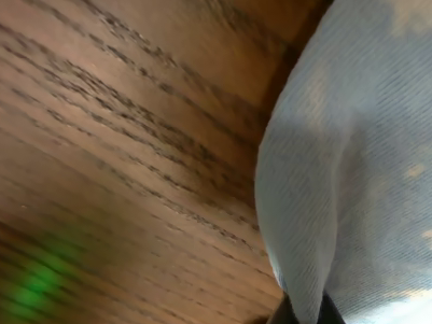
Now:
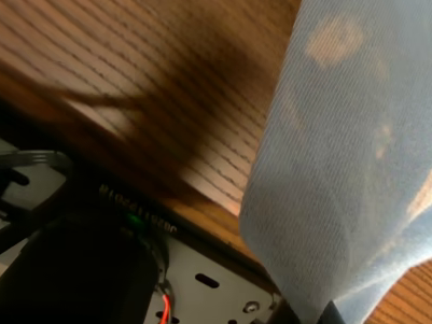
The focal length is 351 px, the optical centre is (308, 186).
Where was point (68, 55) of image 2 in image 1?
out of view
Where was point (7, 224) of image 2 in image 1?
moved
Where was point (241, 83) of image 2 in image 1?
[110, 270]
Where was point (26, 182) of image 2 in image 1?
moved
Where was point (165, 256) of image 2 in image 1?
moved
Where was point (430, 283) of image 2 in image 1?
out of view
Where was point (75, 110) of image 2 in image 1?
out of view
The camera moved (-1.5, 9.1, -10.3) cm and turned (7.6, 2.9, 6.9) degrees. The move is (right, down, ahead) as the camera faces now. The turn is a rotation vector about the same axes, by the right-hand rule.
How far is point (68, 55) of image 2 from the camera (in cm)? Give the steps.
Same point in image 1: out of view, so can't triangulate
Estimated depth ~ 16.4 cm
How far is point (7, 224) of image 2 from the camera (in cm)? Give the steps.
Same point in image 1: it moved, so can't triangulate
Estimated depth ~ 17.5 cm
